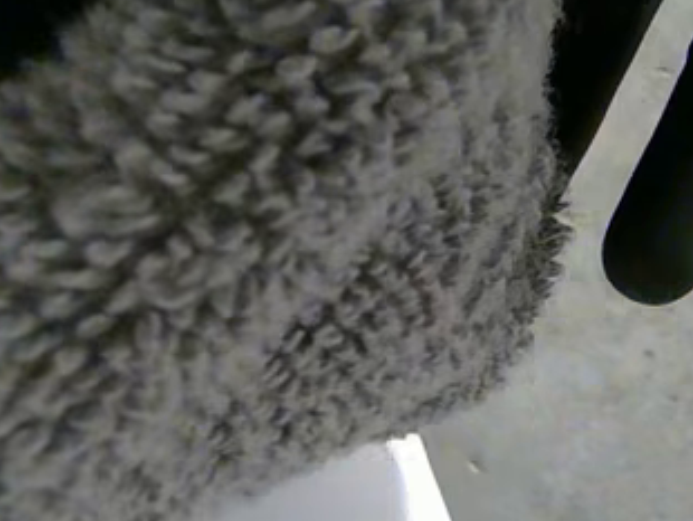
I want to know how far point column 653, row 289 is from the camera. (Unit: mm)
About 124 mm.
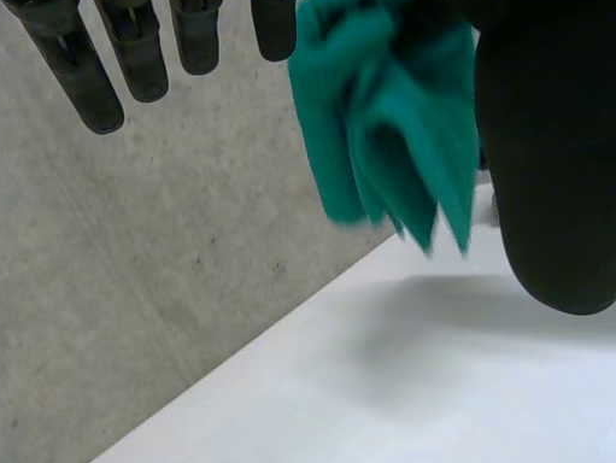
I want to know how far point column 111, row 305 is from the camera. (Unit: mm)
About 639 mm.
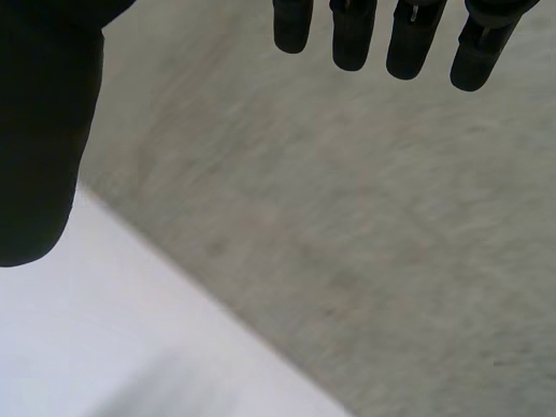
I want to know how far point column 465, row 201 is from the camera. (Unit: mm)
About 600 mm.
